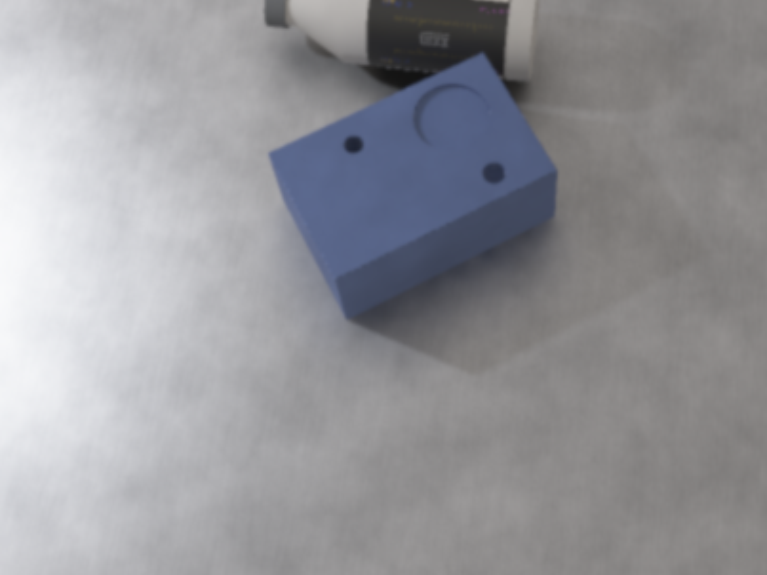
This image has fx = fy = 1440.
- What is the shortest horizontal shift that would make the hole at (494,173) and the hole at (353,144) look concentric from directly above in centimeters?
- 8.4 centimetres
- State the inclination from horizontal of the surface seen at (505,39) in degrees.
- 46°
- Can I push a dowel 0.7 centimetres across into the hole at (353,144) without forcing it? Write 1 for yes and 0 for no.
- 1
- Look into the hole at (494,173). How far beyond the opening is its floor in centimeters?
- 0.8 centimetres
